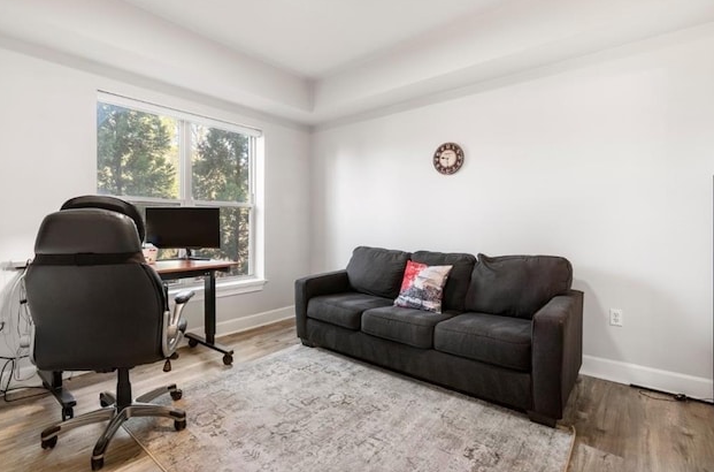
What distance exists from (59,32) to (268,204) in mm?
2193

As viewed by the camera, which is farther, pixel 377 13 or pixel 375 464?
pixel 377 13

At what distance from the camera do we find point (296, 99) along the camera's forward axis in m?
3.82

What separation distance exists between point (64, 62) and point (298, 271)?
9.38ft

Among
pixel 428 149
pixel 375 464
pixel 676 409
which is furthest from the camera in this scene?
pixel 428 149

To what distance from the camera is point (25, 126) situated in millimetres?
2465

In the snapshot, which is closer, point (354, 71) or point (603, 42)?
point (603, 42)

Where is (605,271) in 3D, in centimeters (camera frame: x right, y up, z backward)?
(180, -25, -265)

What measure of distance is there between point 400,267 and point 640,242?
5.77 ft

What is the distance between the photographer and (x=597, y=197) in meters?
2.66

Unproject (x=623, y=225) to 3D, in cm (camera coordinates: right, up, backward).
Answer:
(188, 8, -257)

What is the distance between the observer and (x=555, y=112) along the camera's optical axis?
9.29ft

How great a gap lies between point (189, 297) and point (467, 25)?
9.02 ft

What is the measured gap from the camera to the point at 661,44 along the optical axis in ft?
7.97

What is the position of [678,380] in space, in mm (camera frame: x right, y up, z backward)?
(2106, -944, -2387)

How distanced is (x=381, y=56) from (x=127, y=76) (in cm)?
216

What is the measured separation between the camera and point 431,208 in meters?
3.54

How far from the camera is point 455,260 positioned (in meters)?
3.02

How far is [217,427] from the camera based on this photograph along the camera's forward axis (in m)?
1.99

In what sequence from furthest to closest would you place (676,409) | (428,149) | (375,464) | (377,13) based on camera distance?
1. (428,149)
2. (377,13)
3. (676,409)
4. (375,464)

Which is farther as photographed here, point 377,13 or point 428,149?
point 428,149

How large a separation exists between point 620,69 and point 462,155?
1244mm

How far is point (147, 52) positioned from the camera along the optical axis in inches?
105
